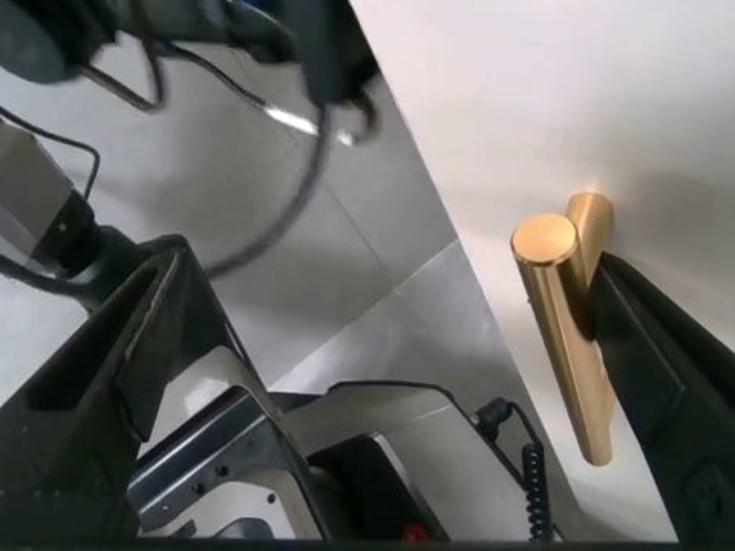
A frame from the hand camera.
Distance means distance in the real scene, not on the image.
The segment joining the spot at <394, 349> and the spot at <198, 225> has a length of 0.47 meters.
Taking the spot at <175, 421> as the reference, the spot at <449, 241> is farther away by 0.59 meters.
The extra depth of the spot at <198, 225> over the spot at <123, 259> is 0.27 meters.
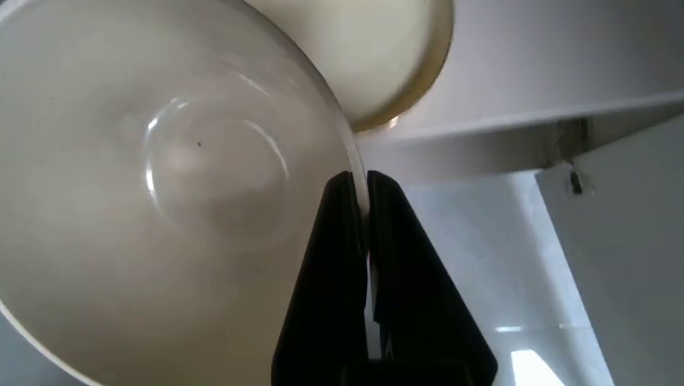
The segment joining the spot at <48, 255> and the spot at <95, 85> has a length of 0.08 meters.
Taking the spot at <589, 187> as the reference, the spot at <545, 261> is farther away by 0.21 meters.
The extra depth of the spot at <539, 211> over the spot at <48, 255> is 0.49 meters.
